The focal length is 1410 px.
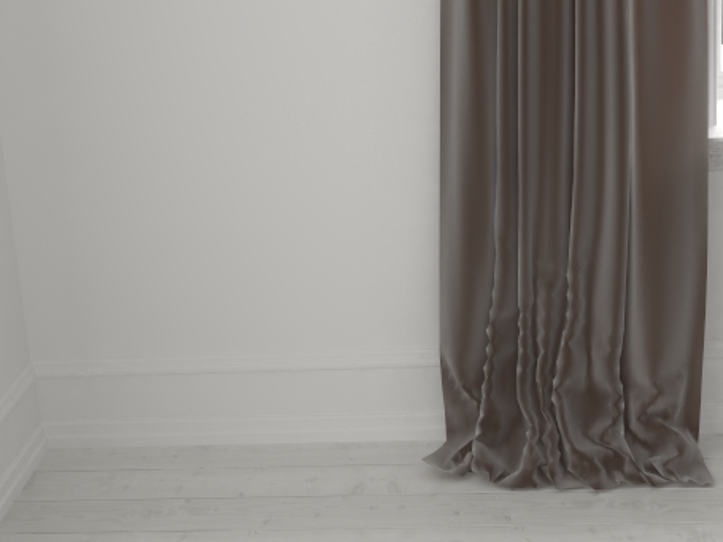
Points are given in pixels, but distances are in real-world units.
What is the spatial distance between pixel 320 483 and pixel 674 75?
1114 millimetres

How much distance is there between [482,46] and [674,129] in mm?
414

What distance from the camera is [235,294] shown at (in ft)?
10.3

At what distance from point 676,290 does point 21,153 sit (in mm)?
1429

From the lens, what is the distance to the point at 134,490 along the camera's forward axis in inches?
119

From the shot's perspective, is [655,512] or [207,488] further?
[207,488]

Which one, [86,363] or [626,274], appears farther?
[86,363]

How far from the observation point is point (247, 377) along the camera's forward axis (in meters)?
3.19

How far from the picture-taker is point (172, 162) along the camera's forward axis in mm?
3051

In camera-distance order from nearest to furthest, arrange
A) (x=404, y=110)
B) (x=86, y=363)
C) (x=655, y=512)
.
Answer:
(x=655, y=512) → (x=404, y=110) → (x=86, y=363)

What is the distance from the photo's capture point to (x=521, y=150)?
284 cm

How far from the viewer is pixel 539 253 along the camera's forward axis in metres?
2.95

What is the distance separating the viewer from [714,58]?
2937 mm

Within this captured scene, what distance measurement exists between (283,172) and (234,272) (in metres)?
0.26

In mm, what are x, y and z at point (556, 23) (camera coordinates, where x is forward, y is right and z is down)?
(2771, 384, -488)

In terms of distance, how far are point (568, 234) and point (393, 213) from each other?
0.38m

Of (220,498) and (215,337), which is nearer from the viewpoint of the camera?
(220,498)

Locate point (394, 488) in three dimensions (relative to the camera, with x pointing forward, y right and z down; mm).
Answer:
(2963, 69, 454)

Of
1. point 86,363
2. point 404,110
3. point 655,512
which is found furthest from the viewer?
point 86,363

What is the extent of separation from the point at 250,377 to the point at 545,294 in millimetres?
698

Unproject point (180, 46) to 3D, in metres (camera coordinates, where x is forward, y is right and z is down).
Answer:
(2.97, -0.39, -0.48)

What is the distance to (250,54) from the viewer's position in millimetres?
2968

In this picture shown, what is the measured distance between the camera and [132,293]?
315 centimetres
